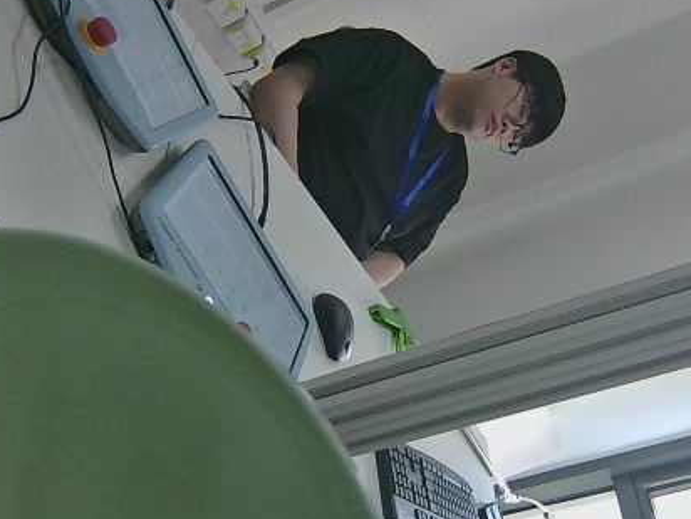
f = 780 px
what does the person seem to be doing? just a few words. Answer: working at a desk with control tablets
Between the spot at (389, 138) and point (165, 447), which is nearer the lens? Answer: point (165, 447)
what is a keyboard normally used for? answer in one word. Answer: typing
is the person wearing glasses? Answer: yes, the person has glasses on.
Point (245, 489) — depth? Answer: 8.6 inches
